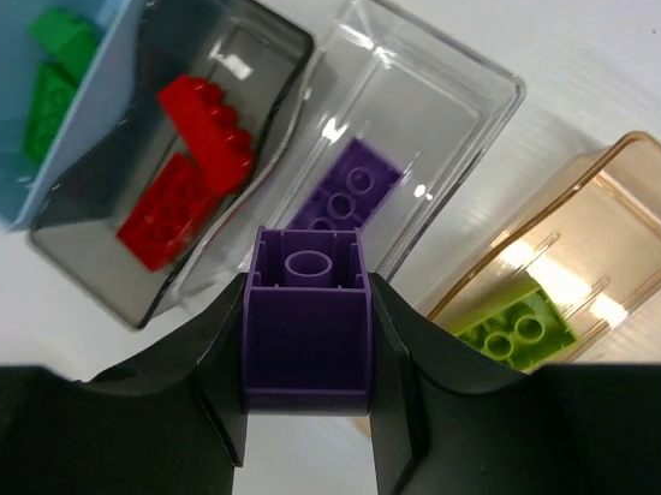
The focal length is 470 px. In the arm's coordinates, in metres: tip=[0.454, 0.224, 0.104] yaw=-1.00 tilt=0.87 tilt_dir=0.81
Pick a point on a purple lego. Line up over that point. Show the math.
Purple lego: pixel (305, 345)
Going straight down, the gripper lands at: (307, 281)
Gap right in the picture: about 0.009 m
Gap up in the picture: about -0.010 m
Picture right, in the arm's axes = (cos(yaw), sin(yaw)) = (cos(-1.00), sin(-1.00)) = (0.540, -0.841)
Picture up, in the arm's axes = (-sin(yaw), cos(yaw)) = (0.841, 0.540)
Move = gap right * picture right + gap up * picture up = 0.009 * (0.540, -0.841) + (-0.010) * (0.841, 0.540) = (-0.004, -0.013) m
Target = tip + move = (0.454, 0.224) + (-0.004, -0.013) = (0.450, 0.211) m
Distance to move = sqrt((-0.004)^2 + (-0.013)^2) = 0.014 m
Already lined up (within 0.02 m)? 0.014 < 0.02, so yes
